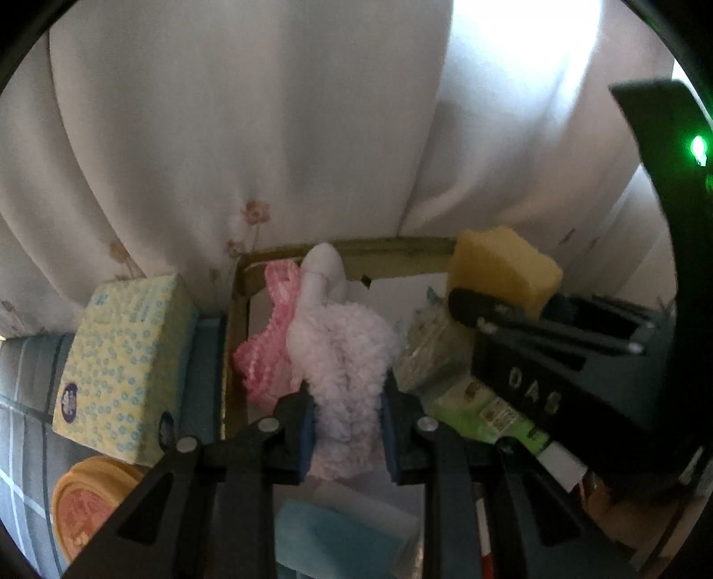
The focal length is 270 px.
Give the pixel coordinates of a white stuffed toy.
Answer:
[325, 276]

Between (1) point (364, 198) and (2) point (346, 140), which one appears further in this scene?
(1) point (364, 198)

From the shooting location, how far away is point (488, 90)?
0.081 meters

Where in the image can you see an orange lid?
(84, 508)

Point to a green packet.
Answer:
[485,411]

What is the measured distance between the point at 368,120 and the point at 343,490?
0.183 meters

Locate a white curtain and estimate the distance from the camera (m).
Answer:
[250, 133], 0.094 m

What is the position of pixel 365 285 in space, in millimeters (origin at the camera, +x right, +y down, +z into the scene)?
(12, -15, 208)

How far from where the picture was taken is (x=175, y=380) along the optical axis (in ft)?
0.480

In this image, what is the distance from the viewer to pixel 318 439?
87mm

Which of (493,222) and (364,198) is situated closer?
(364,198)

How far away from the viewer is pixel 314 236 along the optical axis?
16.0cm

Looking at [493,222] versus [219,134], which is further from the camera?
[493,222]

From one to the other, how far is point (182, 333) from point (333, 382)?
12.9 cm

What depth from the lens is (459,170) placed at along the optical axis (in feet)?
0.404

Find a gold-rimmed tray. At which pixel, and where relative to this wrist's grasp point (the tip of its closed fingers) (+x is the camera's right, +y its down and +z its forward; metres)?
(392, 247), offset (0.029, -0.073, 0.047)

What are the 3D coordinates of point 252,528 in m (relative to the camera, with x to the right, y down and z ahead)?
(-0.020, 0.045, 0.039)

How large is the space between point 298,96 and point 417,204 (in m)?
0.088

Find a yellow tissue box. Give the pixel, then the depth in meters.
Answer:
(120,369), 0.110 meters

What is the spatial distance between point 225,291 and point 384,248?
11.6 centimetres

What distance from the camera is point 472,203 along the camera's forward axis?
0.471ft

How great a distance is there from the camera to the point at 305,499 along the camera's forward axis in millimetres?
123

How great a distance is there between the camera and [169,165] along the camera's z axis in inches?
3.77
